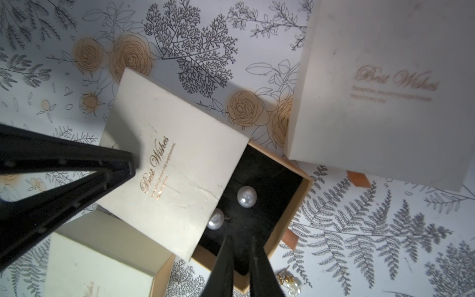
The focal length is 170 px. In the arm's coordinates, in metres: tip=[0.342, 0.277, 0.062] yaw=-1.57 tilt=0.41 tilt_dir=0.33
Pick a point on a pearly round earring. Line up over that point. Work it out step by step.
Pearly round earring: at (246, 193)
Going straight down, the gripper lands at: (246, 219)
Offset right in the image ~ 0.001 m
Offset up in the image ~ 0.020 m
Image right, in the arm's axes = (cos(yaw), sin(yaw)) = (cos(-1.57), sin(-1.57)) = (0.001, -1.000)
Image up, in the arm's axes = (-sin(yaw), cos(yaw)) = (1.000, 0.001)
Move = offset right * image right + offset up * image up = 0.001 * (0.001, -1.000) + 0.020 * (1.000, 0.001) = (0.020, -0.001) m
Target = tip + move = (0.342, 0.277) + (0.020, -0.001) = (0.362, 0.276) m
Distance to move = sqrt(0.020**2 + (-0.001)**2) = 0.02002 m
Lined up already (within 0.02 m)? 0.02002 >= 0.02, so no
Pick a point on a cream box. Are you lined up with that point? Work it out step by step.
Cream box: at (106, 261)
Going straight down, the gripper lands at: (246, 219)
Offset right in the image ~ -0.104 m
Offset up in the image ~ -0.031 m
Image right, in the arm's axes = (cos(yaw), sin(yaw)) = (cos(-1.57), sin(-1.57)) = (0.001, -1.000)
Image up, in the arm's axes = (-sin(yaw), cos(yaw)) = (1.000, 0.001)
Move = offset right * image right + offset up * image up = -0.104 * (0.001, -1.000) + (-0.031) * (1.000, 0.001) = (-0.031, 0.104) m
Target = tip + move = (0.342, 0.277) + (-0.031, 0.104) = (0.311, 0.381) m
Distance to move = sqrt((-0.031)**2 + 0.104**2) = 0.109 m
Lined up (within 0.02 m)? 0.109 >= 0.02, so no
